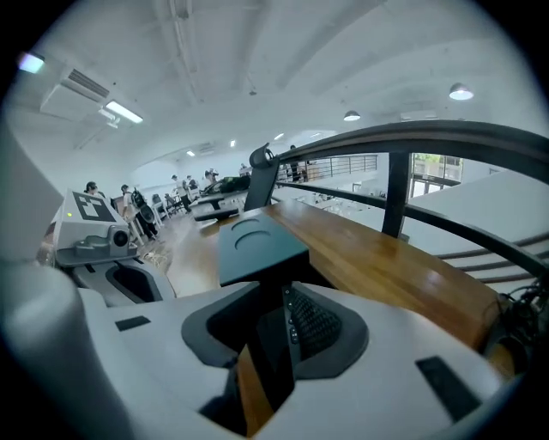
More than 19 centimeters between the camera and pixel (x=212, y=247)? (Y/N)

Y

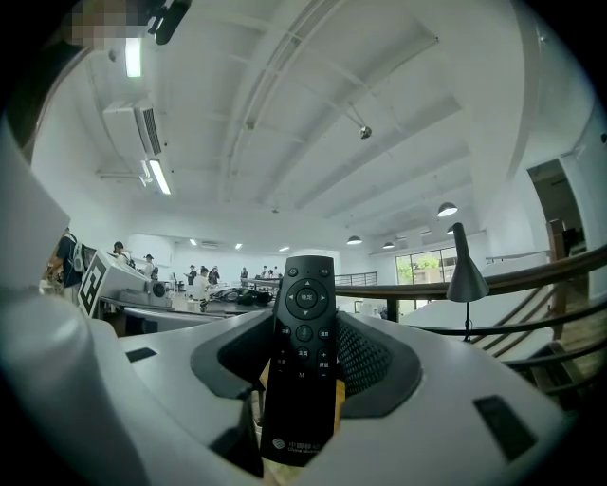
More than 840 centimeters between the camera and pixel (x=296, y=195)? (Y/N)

N

